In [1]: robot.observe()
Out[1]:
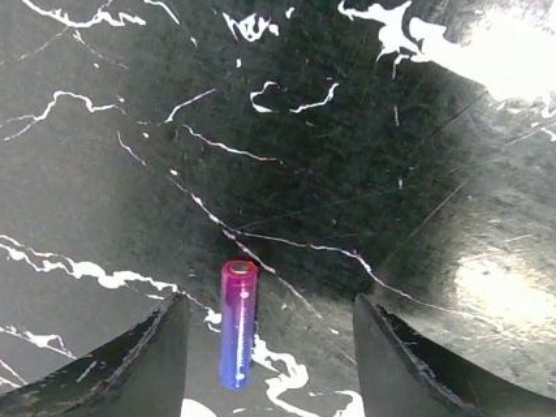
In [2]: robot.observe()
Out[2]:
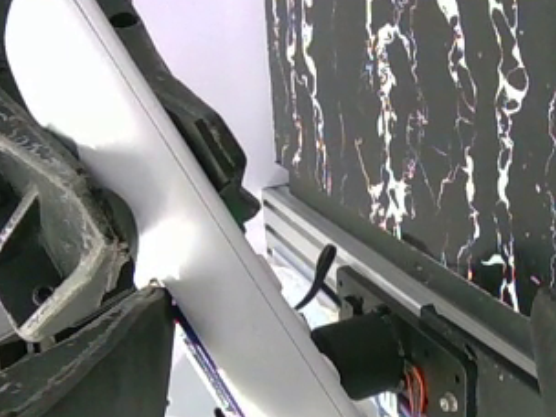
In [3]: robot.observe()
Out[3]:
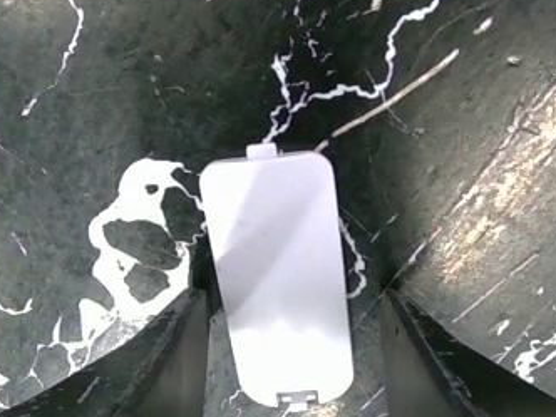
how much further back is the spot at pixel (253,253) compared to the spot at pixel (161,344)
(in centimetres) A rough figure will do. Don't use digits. Three centimetres
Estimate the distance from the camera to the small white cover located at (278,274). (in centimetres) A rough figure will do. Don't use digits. Fourteen centimetres
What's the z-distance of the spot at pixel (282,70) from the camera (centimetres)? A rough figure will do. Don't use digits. Thirteen centimetres
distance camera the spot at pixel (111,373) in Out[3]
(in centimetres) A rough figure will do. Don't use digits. Ten centimetres
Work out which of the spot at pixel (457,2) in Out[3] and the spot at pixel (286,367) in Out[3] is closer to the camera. The spot at pixel (457,2) in Out[3]
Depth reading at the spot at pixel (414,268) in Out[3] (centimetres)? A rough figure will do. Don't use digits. Fifteen centimetres
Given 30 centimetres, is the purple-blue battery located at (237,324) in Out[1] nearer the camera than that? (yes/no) Yes
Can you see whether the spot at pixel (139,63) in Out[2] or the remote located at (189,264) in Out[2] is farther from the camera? The spot at pixel (139,63) in Out[2]
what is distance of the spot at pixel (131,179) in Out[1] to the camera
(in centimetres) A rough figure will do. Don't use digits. Fifteen centimetres
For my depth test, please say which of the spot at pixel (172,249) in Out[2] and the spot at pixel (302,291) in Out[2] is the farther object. The spot at pixel (302,291) in Out[2]
